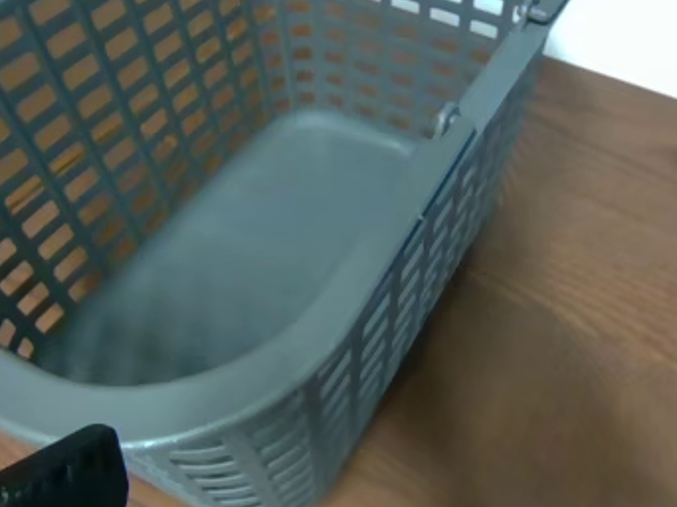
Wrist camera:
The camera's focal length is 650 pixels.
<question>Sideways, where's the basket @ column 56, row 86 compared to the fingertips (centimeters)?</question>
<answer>Something like 22.9 centimeters to the left.</answer>
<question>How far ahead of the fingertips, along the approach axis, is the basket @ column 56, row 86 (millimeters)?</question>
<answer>The basket @ column 56, row 86: 321 millimeters.</answer>
